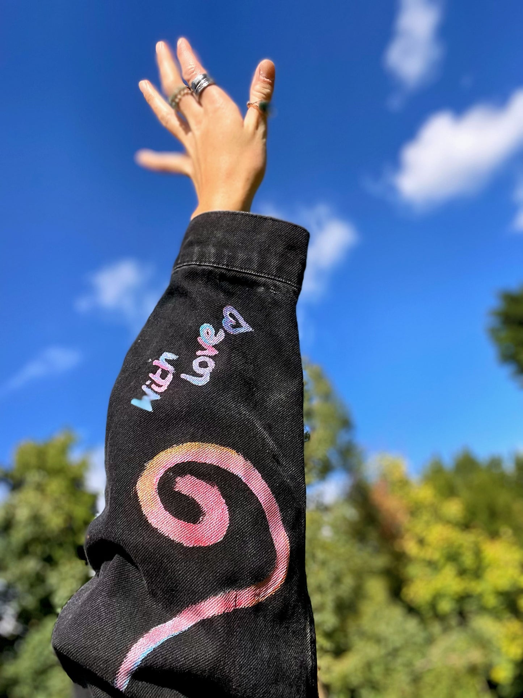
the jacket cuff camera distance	68.9 centimeters
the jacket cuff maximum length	11.5 centimeters
